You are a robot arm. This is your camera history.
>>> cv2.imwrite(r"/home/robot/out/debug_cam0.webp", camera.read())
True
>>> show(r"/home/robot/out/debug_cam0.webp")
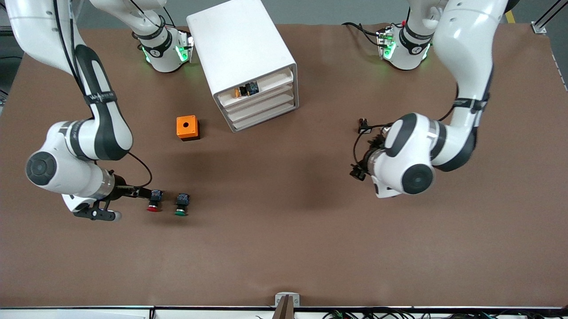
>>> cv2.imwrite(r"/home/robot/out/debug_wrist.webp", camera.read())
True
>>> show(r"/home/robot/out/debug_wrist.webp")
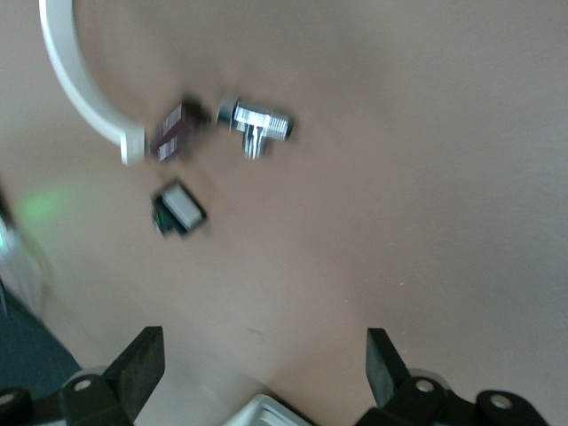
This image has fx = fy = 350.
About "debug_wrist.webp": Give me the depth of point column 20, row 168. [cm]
Close to 44.6 cm.
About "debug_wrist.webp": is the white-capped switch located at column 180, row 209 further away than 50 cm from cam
no
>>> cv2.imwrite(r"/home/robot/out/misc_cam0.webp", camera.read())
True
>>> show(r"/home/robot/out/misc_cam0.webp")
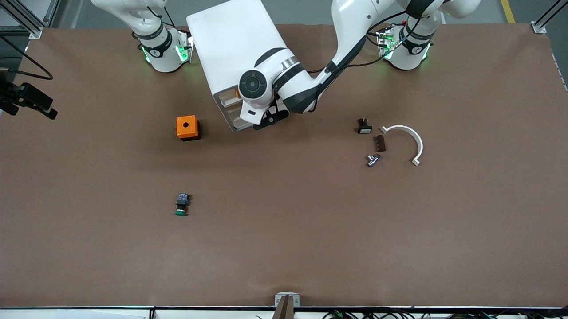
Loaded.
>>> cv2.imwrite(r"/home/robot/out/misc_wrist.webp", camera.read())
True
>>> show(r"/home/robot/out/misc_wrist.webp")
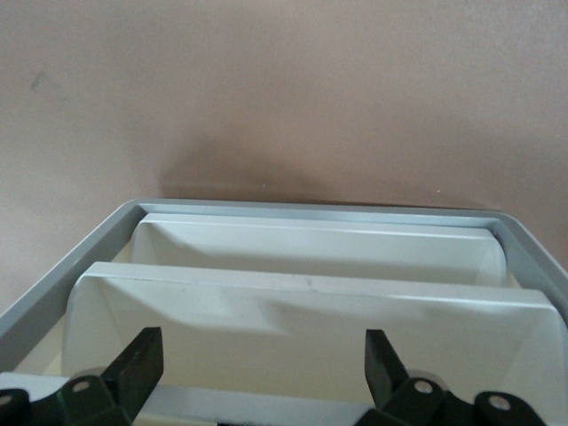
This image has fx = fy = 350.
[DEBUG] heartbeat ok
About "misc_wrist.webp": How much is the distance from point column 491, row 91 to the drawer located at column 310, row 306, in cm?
Just about 16.4 cm.
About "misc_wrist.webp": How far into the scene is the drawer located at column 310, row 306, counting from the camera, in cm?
It's 18.3 cm away.
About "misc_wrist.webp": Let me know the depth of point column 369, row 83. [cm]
I'd say 21.1 cm.
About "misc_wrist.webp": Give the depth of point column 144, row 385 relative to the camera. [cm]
That's 12.9 cm.
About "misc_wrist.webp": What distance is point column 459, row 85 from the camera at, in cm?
Its depth is about 20.3 cm.
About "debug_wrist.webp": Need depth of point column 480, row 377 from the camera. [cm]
Close to 32.0 cm.
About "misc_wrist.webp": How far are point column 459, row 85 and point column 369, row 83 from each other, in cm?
Roughly 5.2 cm in a straight line.
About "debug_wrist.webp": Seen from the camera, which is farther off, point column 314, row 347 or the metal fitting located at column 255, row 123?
I'd go with point column 314, row 347.
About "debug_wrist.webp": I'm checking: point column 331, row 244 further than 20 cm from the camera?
yes
